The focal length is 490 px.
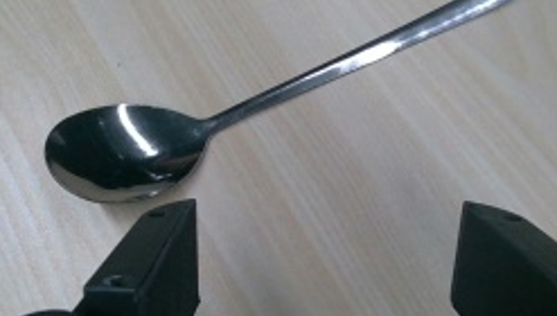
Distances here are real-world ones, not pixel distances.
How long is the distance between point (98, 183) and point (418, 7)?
13.6 cm

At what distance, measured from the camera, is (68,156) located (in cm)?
14.7

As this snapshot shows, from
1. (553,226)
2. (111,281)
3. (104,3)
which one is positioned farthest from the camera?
(104,3)

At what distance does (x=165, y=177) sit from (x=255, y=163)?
31 millimetres

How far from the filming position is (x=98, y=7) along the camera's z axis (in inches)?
7.42

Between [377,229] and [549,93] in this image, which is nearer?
[377,229]

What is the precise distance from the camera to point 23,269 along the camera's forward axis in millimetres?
155

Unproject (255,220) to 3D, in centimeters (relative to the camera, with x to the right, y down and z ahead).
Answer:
(-0.8, 2.1, 16.4)

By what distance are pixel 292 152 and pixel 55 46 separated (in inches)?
3.74

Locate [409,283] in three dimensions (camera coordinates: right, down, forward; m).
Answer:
(0.043, 0.042, 0.159)

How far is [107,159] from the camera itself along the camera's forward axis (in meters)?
0.150

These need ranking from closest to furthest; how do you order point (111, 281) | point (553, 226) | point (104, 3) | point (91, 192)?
point (111, 281)
point (91, 192)
point (553, 226)
point (104, 3)

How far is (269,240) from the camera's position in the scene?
16.2 centimetres

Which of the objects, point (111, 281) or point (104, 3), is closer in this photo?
point (111, 281)

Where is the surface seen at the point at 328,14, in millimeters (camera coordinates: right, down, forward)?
(19, -54, 192)

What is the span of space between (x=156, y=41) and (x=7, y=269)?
0.309 feet

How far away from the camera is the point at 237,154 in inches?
6.76

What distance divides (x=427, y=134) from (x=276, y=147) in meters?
0.055

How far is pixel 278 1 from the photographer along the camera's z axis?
0.633ft

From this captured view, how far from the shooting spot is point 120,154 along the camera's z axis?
15.3 cm

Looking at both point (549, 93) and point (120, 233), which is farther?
point (549, 93)

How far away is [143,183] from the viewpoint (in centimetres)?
15.4

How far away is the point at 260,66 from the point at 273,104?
1.6 cm
